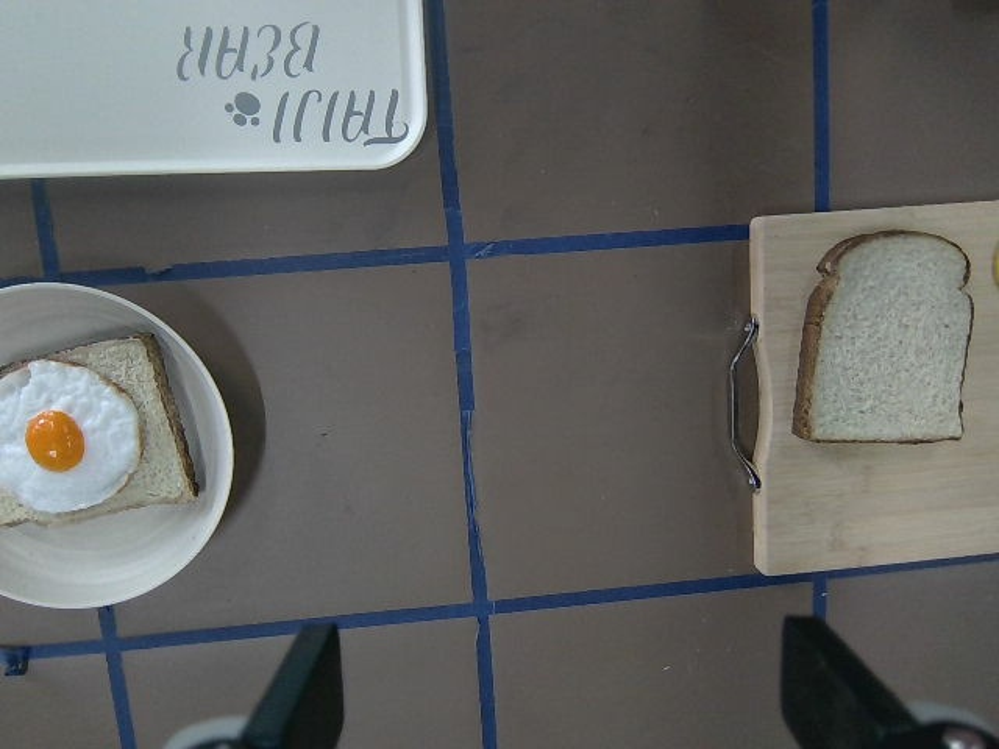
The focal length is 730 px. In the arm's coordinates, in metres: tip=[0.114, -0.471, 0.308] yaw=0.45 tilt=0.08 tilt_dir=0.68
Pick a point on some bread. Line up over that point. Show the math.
Bread: at (885, 334)
Where the gripper would land: (486, 420)
Error right in the image ≈ 0.250 m
Error up in the image ≈ 0.049 m
Image right, in the arm's axes = (cos(yaw), sin(yaw)) = (cos(0.45), sin(0.45)) = (0.900, 0.435)
Image up, in the arm's axes = (-sin(yaw), cos(yaw)) = (-0.435, 0.900)
Move = error right · image right + error up · image up = 0.250 · (0.900, 0.435) + 0.049 · (-0.435, 0.900) = (0.204, 0.153) m
Target = tip + move = (0.114, -0.471) + (0.204, 0.153) = (0.318, -0.318) m
Distance to move = √(0.204² + 0.153²) = 0.255 m
Lined up to begin with (within 0.02 m)? 0.255 ≥ 0.02, so no
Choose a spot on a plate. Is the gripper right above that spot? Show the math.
Plate: at (105, 560)
Where the gripper would land: (486, 420)
Error right in the image ≈ -0.244 m
Error up in the image ≈ -0.081 m
Image right, in the arm's axes = (cos(yaw), sin(yaw)) = (cos(0.45), sin(0.45)) = (0.900, 0.435)
Image up, in the arm's axes = (-sin(yaw), cos(yaw)) = (-0.435, 0.900)
Move = error right · image right + error up · image up = -0.244 · (0.900, 0.435) + (-0.081) · (-0.435, 0.900) = (-0.184, -0.179) m
Target = tip + move = (0.114, -0.471) + (-0.184, -0.179) = (-0.070, -0.650) m
Distance to move = √((-0.184)² + (-0.179)²) = 0.257 m
Lined up (within 0.02 m)? 0.257 ≥ 0.02, so no
